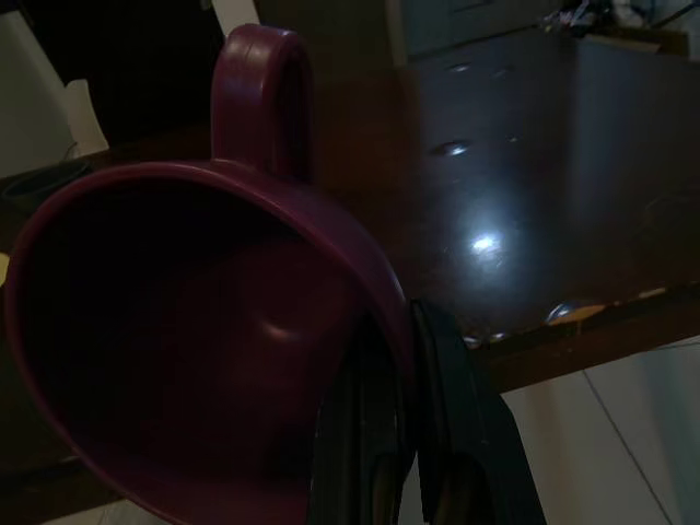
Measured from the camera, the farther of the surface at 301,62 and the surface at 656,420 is the surface at 656,420.
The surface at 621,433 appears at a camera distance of 83.4 centimeters.
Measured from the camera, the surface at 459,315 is 23.7 centimeters away.
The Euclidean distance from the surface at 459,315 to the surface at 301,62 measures 17.0 centimeters.
